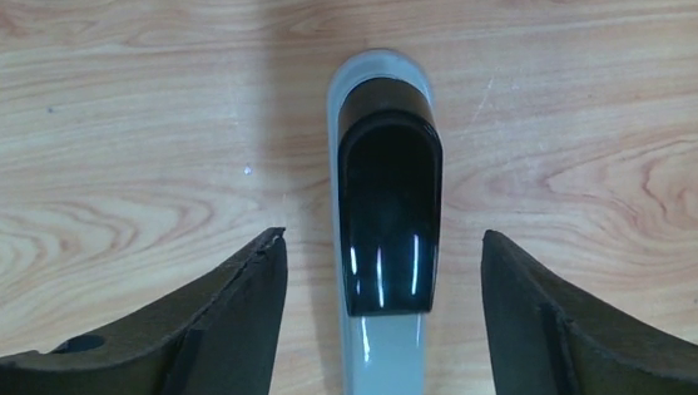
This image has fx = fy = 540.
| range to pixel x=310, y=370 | 23 centimetres |
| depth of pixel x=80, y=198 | 20 centimetres |
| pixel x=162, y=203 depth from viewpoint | 20 centimetres |
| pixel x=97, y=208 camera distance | 20 centimetres |
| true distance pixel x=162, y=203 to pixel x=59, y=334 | 7 centimetres |
